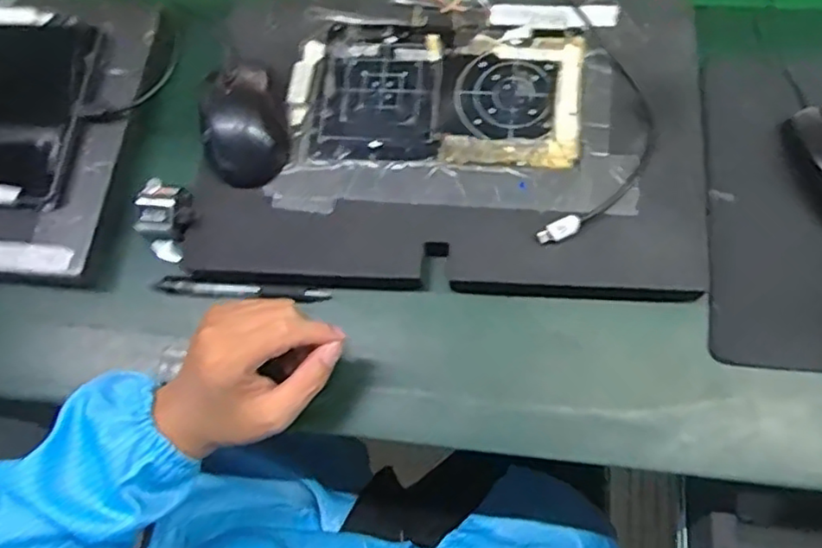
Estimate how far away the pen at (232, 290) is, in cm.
50.2
